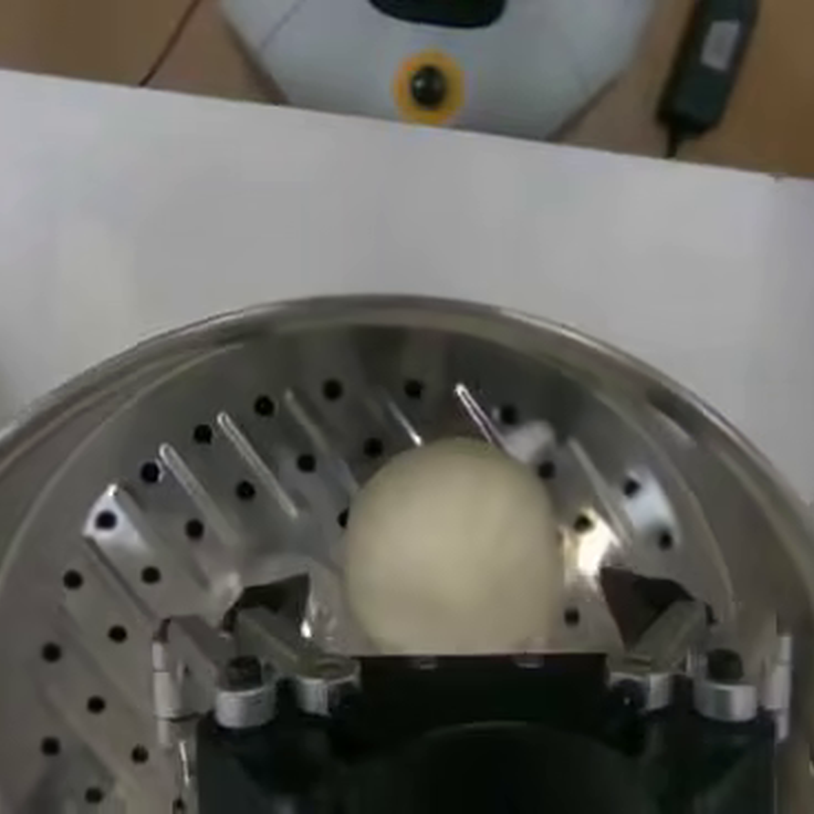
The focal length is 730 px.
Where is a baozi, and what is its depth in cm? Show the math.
Position in the image: (454, 531)
Endpoints: (343, 545), (565, 545)
Apparent size = 565 - 343 = 222 px
Real size ≈ 7.3 cm
Depth = focal length × real size / apparent size = 730 × 7.3 / 222 = 24.0 cm
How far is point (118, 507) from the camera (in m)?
0.252
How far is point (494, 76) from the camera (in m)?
0.866
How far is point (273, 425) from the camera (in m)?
0.254
